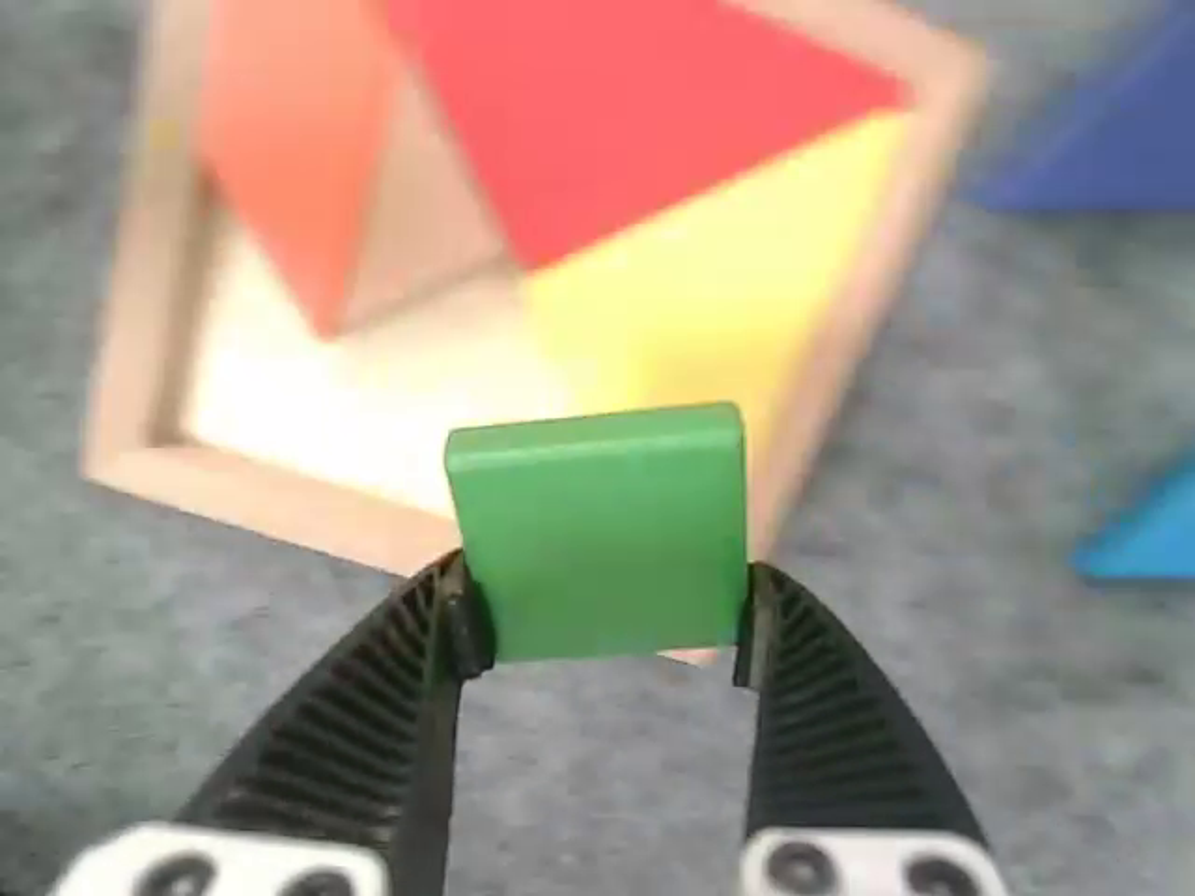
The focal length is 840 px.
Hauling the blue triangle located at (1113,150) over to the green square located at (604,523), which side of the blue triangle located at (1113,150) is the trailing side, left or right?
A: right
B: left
A
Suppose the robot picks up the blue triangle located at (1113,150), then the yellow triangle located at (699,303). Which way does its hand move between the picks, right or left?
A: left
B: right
A
